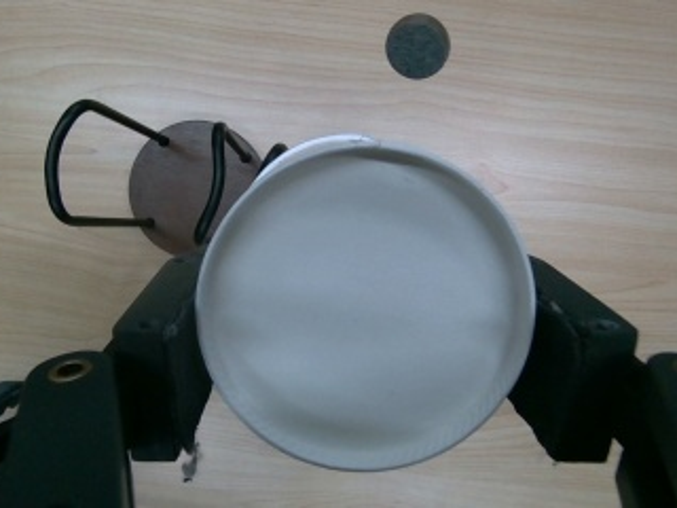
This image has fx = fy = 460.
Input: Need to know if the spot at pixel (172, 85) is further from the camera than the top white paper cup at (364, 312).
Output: yes
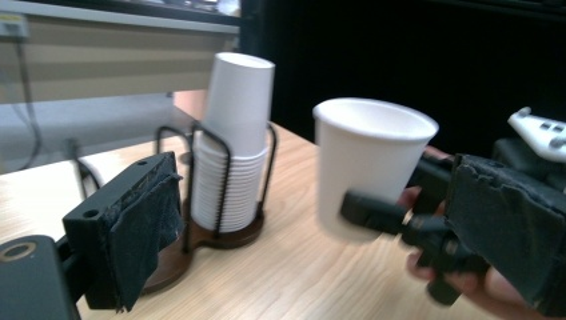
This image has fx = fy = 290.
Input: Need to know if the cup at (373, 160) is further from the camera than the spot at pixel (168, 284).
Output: no
